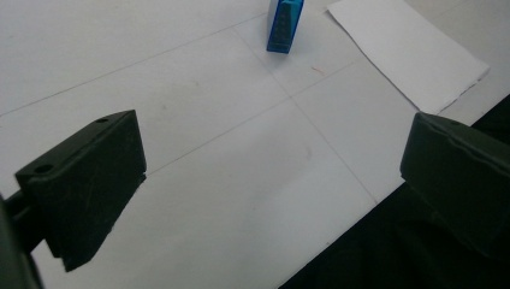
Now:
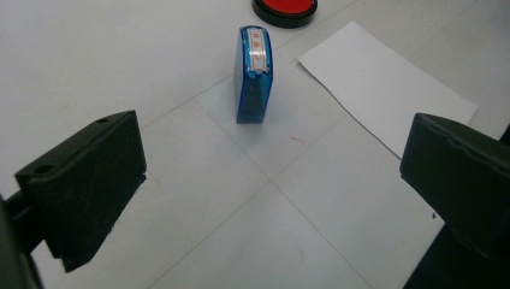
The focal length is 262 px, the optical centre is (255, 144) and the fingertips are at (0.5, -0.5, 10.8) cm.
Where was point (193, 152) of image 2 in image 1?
[227, 66]
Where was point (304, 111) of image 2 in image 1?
[326, 49]
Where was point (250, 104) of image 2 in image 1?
[280, 31]
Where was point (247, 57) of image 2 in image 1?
out of view
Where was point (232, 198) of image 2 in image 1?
[256, 104]
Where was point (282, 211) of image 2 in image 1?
[297, 120]
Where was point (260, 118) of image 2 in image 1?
[287, 48]
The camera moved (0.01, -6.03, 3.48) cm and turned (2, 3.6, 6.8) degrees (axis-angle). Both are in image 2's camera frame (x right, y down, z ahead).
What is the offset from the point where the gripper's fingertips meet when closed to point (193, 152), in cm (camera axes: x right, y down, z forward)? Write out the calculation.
Match in image 1: (227, 66)
Lens distortion: small
With the camera's turn undone = (227, 66) rotated by (-2, -3.6, -6.8) degrees = (202, 80)
Shift in y = 80 - 152 = -72 px
Pixels from centre = 80 - 144 = -64 px
Depth = (focal length · move down - pixels from centre · move ahead) / shift = (262 · (-6.03) - (-64) · 3.48) / (-72) = (-1579.86 - (-222.72)) / (-72) = -1357.14 / (-72) = 18.8 cm
Right of the camera = (x - centre x) · depth / focal length = (193 - 255) · 18.8 / 262 = -4.4 cm
Down from the camera = (y - centre y) · depth / focal length = (152 - 144) · 18.8 / 262 = 0.6 cm
From the fingertips = (right, down, depth) - fingertips = (-4.4, 0.6, 18.8) - (0.5, -0.5, 10.8) = (-4.9, 1.1, 8.0) cm
Between the fingers? no
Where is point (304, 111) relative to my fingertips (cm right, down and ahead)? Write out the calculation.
Match in image 1: (326, 49)
Lens distortion: small
With the camera's turn undone = (326, 49) rotated by (-2, -3.6, -6.8) degrees = (297, 54)
Shift in y = 54 - 111 = -57 px
Pixels from centre = 54 - 144 = -90 px
Depth = (focal length · move down - pixels from centre · move ahead) / shift = (262 · (-6.03) - (-90) · 3.48) / (-57) = (-1579.86 - (-313.2)) / (-57) = -1266.66 / (-57) = 22.2 cm
Right of the camera = (x - centre x) · depth / focal length = (304 - 255) · 22.2 / 262 = 4.2 cm
Down from the camera = (y - centre y) · depth / focal length = (111 - 144) · 22.2 / 262 = -2.8 cm
From the fingertips = (right, down, depth) - fingertips = (4.2, -2.8, 22.2) - (0.5, -0.5, 10.8) = (3.7, -2.3, 11.4) cm
Between the fingers? no
